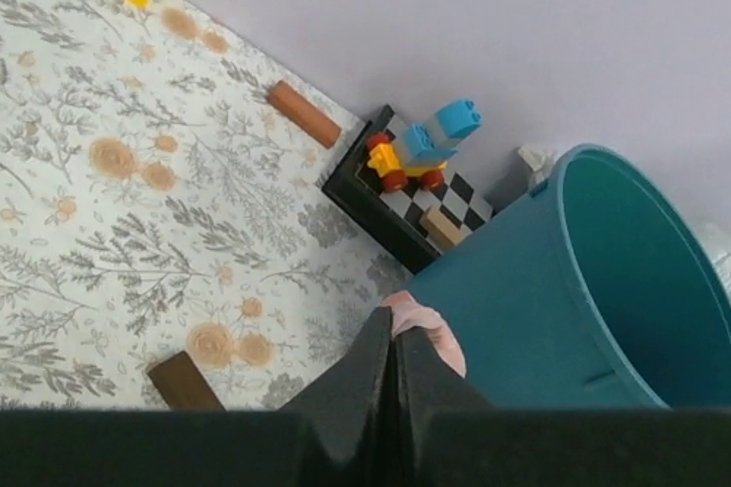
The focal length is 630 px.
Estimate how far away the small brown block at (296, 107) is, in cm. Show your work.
Actual size ≈ 9.0 cm
Opposite edges: (272, 88), (336, 139)
Size in the image = √((336 − 272)² + (139 − 88)²) = 82 px
Distance = focal length × actual size ÷ size in the image = 630 × 9.0 ÷ 82 = 69.1 cm
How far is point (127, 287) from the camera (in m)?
0.492
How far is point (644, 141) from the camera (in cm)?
78.8
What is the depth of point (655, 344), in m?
0.586
